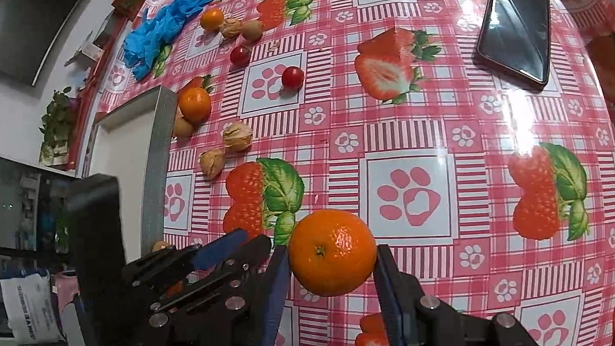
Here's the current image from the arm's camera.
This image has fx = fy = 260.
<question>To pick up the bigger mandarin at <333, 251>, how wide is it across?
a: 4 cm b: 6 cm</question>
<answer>a</answer>
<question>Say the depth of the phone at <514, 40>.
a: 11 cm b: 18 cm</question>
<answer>b</answer>
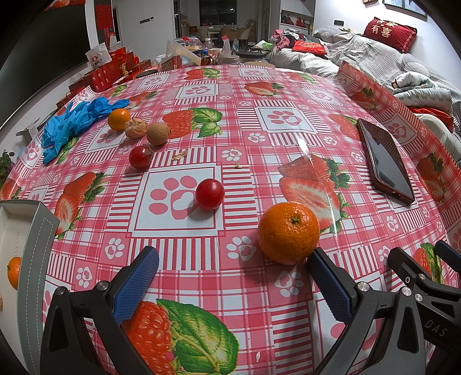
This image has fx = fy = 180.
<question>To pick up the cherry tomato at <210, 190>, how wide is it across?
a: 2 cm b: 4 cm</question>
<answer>a</answer>
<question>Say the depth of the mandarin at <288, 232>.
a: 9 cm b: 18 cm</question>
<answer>a</answer>
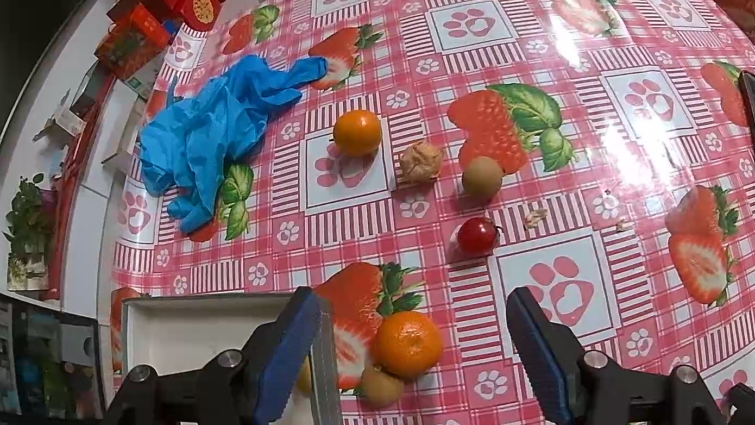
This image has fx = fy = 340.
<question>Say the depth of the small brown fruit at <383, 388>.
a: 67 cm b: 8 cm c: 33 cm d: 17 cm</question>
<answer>d</answer>
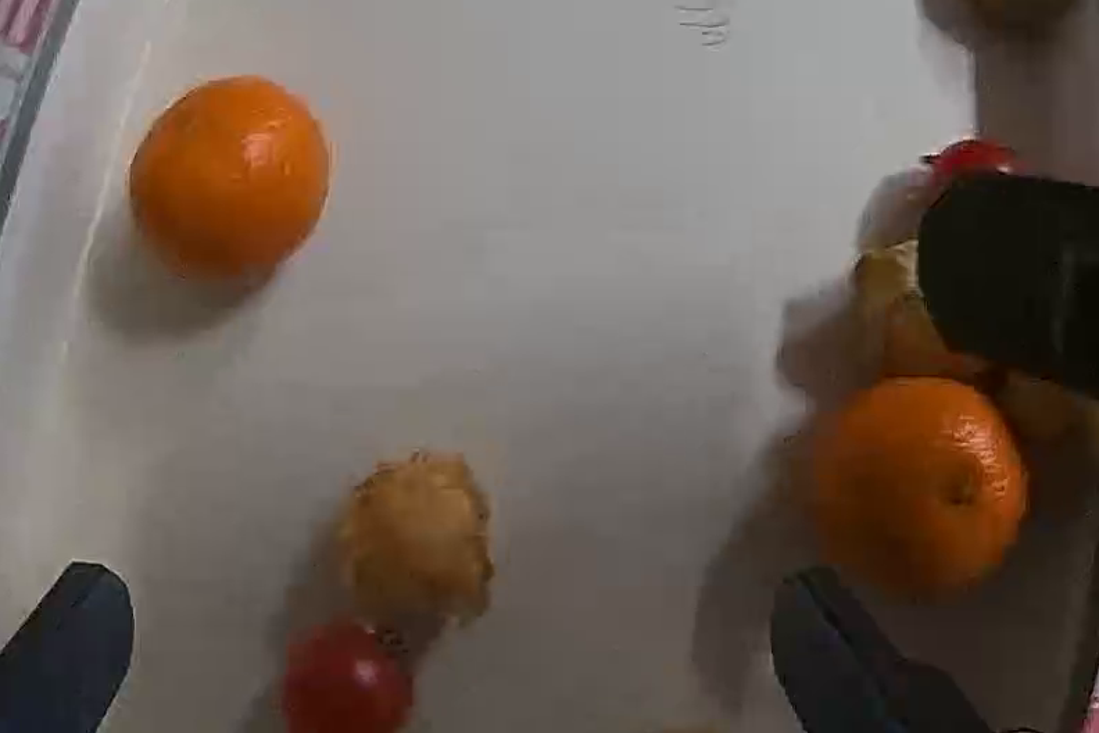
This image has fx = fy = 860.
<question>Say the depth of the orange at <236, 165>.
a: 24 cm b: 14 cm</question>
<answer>b</answer>
